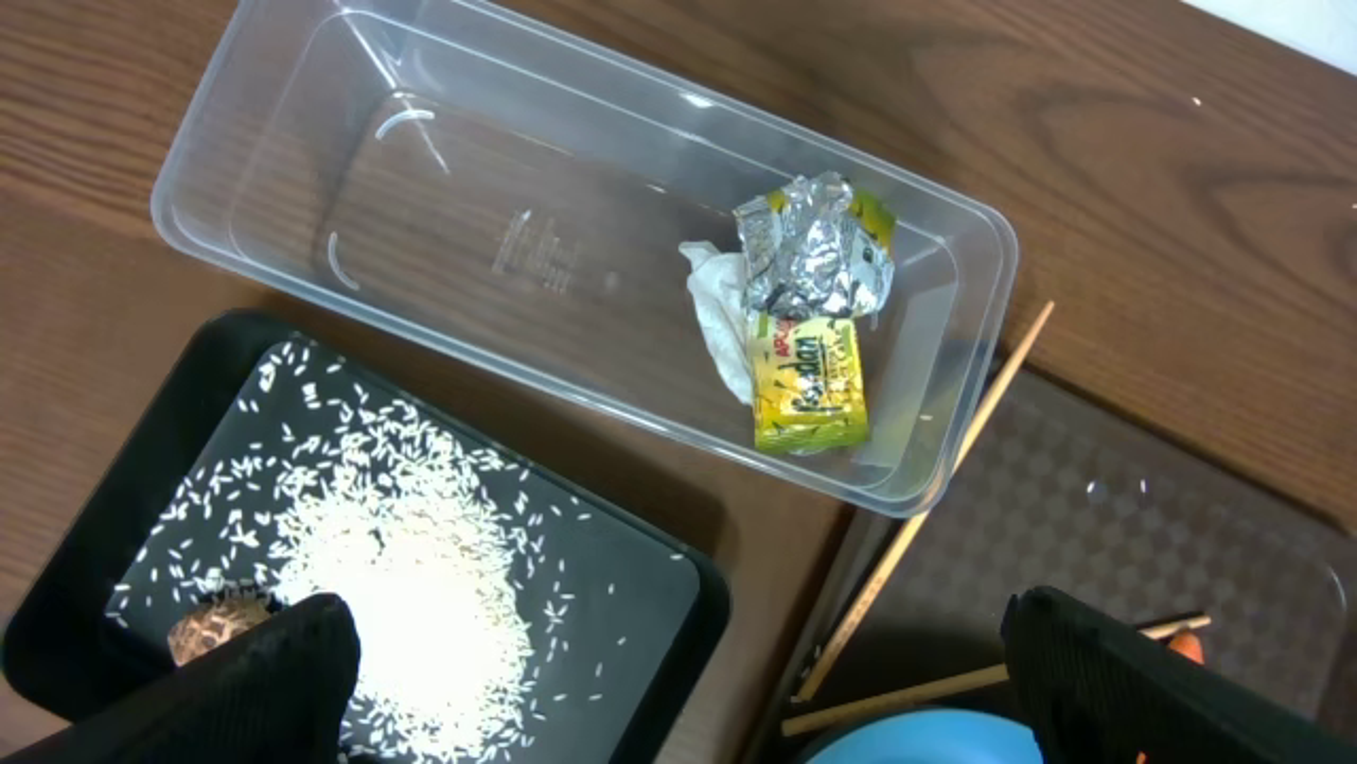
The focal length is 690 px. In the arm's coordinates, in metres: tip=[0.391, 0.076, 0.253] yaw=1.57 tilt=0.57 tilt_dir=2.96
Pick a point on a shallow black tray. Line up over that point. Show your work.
Shallow black tray: pixel (77, 661)
Going straight down, the gripper lands at: (625, 505)
Offset right in the picture ≈ -0.250 m
Offset up in the picture ≈ -0.071 m
Picture right, in the arm's axes = (cos(yaw), sin(yaw)) = (cos(1.57), sin(1.57)) = (0.001, 1.000)
Picture up, in the arm's axes = (-sin(yaw), cos(yaw)) = (-1.000, 0.001)
Move = offset right * picture right + offset up * picture up = -0.250 * (0.001, 1.000) + (-0.071) * (-1.000, 0.001) = (0.071, -0.250) m
Target = tip + move = (0.391, 0.076) + (0.071, -0.250) = (0.462, -0.174) m
Length of the move = sqrt(0.071^2 + (-0.250)^2) = 0.260 m
Already lined up (within 0.02 m)? 0.260 >= 0.02, so no
